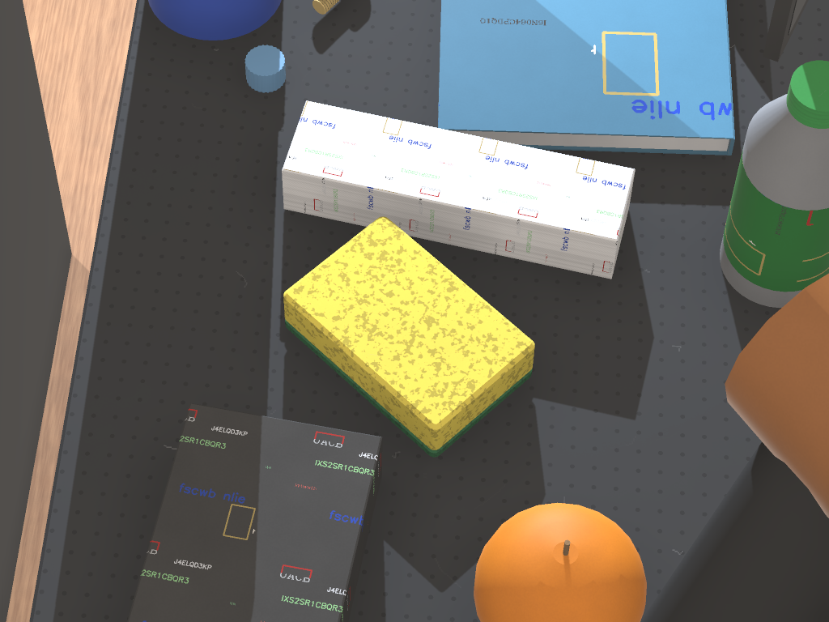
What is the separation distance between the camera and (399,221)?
1167 millimetres

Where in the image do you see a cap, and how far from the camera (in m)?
(265,69), 1.217 m

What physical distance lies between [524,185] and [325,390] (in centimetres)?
14.5

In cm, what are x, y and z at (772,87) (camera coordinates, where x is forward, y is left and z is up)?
(123.4, -19.3, 12.0)

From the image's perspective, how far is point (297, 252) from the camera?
1.170 metres

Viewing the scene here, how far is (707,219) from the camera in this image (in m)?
1.186

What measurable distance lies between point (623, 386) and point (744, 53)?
8.89 inches

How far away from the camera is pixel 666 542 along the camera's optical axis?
1084 mm

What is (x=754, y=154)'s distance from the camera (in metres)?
1.082

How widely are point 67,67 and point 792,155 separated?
4.479ft

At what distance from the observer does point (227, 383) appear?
112.7 centimetres

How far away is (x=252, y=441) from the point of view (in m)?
1.066

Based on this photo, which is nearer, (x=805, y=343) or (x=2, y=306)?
(x=805, y=343)

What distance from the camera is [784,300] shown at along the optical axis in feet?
3.778

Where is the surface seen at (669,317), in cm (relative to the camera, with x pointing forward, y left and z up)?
(115.3, -12.9, -0.3)

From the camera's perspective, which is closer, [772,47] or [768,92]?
[772,47]

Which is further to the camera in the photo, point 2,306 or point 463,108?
point 2,306

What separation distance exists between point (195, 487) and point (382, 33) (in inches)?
12.45
